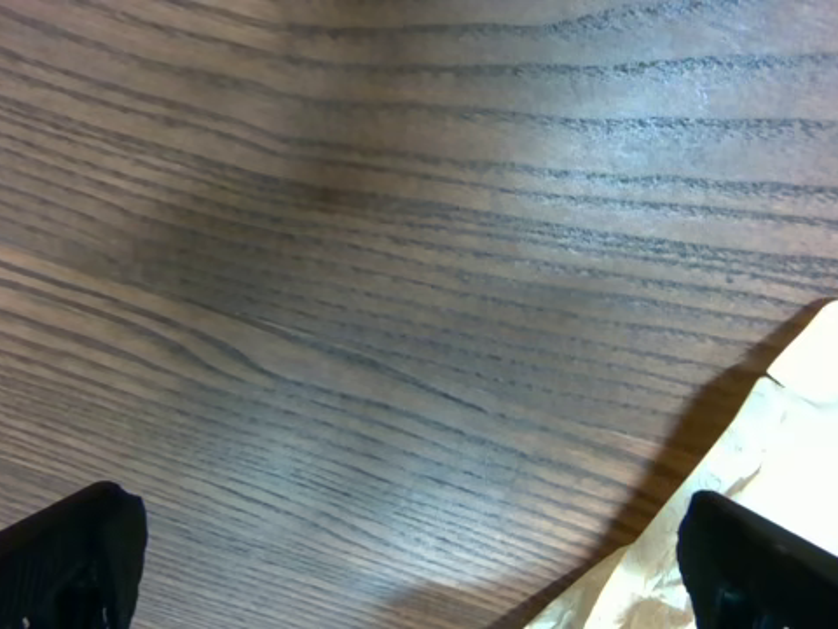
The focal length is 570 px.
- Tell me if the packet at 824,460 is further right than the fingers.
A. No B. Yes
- B. Yes
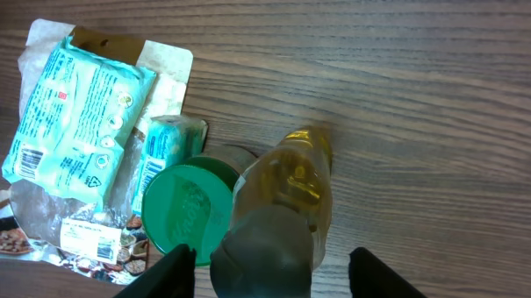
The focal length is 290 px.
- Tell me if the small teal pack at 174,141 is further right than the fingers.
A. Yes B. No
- B. No
